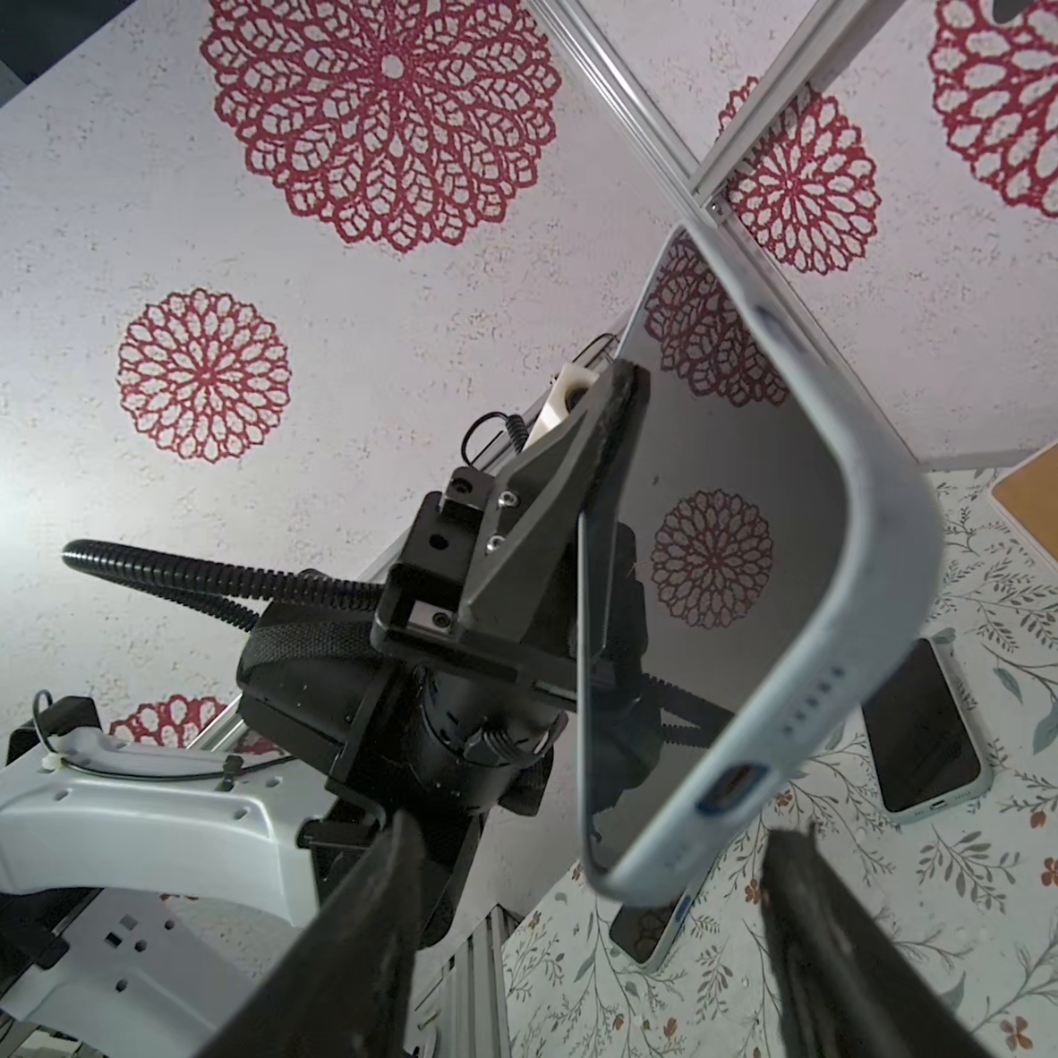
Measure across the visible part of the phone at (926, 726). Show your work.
Real span ≈ 7.0 cm
Endpoints: (871, 752), (961, 711)
Span in the image = √((961 - 871)² + (752 - 711)²) = 99 px
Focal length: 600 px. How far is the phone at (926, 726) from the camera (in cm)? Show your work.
Distance = focal length · real span / span in the image = 600 · 7.0 / 99 = 42.4 cm
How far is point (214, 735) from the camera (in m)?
0.64
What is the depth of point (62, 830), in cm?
29.3
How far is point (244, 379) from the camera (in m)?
0.65
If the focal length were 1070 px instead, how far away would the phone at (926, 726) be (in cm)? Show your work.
Distance = focal length · real span / span in the image = 1070 · 7.0 / 99 = 75.7 cm
